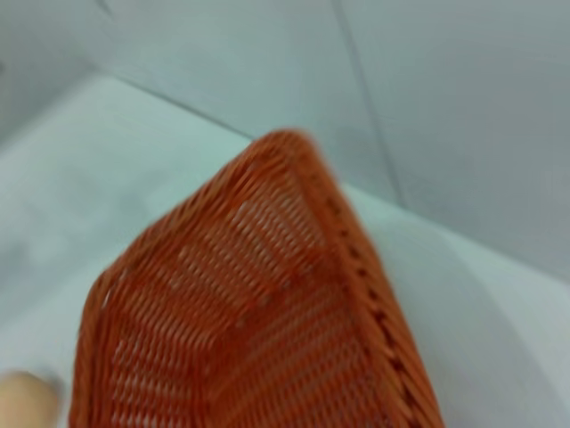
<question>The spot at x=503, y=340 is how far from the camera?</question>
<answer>From where the picture was taken, the spot at x=503, y=340 is about 337mm away.</answer>
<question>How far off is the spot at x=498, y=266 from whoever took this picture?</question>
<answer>The photo places the spot at x=498, y=266 at a depth of 367mm.</answer>
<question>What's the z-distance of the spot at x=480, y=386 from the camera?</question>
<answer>The camera is separated from the spot at x=480, y=386 by 326mm.</answer>
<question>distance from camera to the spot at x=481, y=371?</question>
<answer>The spot at x=481, y=371 appears at a camera distance of 332mm.</answer>
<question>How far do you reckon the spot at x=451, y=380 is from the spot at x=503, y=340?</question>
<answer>As the crow flies, the spot at x=451, y=380 to the spot at x=503, y=340 is 41mm.</answer>
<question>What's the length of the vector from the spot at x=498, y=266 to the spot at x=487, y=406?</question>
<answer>As the crow flies, the spot at x=498, y=266 to the spot at x=487, y=406 is 94mm.</answer>
